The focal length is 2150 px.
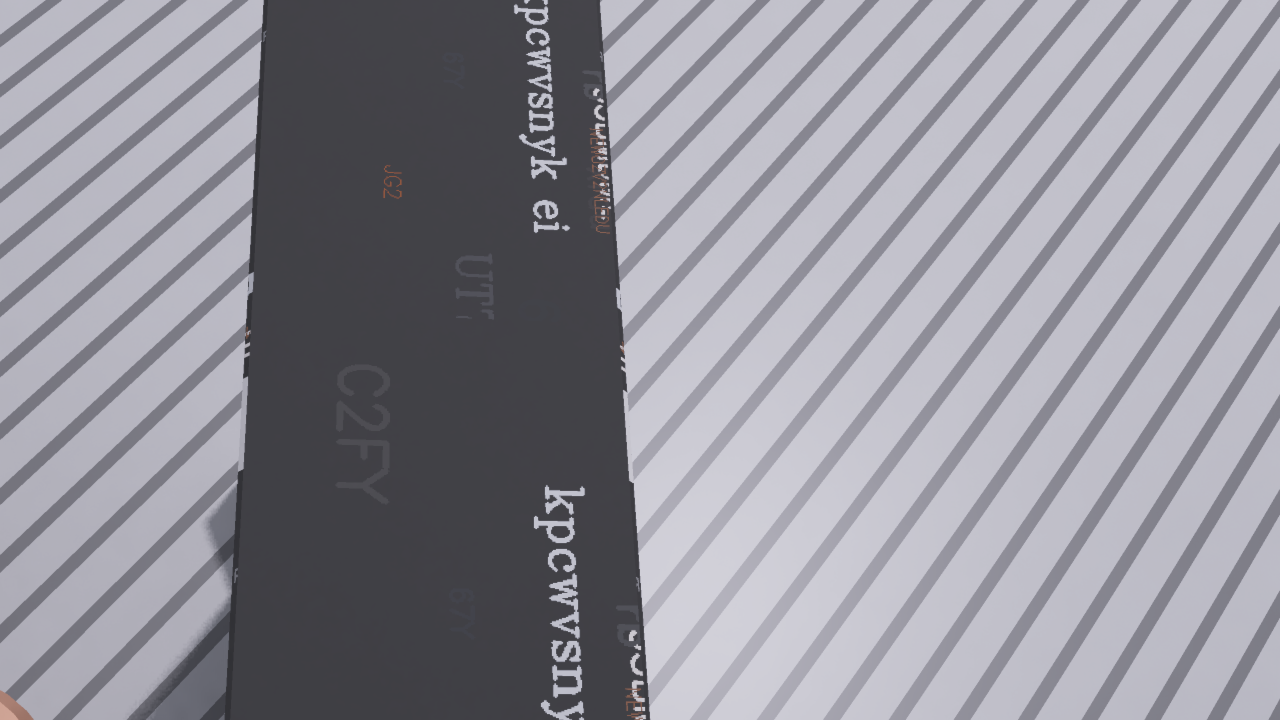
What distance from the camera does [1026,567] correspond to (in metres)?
0.694

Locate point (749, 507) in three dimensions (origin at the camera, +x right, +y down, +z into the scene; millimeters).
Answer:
(35, 47, 691)

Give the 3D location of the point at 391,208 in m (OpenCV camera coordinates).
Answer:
(-0.041, -0.025, 0.353)

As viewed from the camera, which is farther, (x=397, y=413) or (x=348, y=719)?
(x=397, y=413)

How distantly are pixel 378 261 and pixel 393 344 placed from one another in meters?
0.017

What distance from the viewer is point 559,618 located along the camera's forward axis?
1.028 feet

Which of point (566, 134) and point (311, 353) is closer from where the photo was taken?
point (311, 353)

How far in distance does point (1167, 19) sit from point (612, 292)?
0.563 meters

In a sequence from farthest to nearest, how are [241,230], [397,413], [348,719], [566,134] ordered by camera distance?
[241,230]
[566,134]
[397,413]
[348,719]

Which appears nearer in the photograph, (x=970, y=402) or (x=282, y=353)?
(x=282, y=353)

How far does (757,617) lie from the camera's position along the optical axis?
26.28 inches

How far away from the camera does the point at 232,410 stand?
68.2cm

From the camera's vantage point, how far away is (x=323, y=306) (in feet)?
1.113

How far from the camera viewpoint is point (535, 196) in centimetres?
35.9

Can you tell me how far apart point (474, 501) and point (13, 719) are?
29.8 centimetres

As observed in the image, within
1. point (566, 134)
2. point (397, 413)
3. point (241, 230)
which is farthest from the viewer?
point (241, 230)

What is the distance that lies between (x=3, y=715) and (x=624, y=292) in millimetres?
258

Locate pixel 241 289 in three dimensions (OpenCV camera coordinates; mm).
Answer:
(-132, -23, 710)

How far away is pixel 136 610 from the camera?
2.088 feet

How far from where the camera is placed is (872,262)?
2.487 feet

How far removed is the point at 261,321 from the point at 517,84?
0.068m

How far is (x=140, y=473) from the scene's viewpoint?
66.4 centimetres

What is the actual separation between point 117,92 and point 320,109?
0.412 m
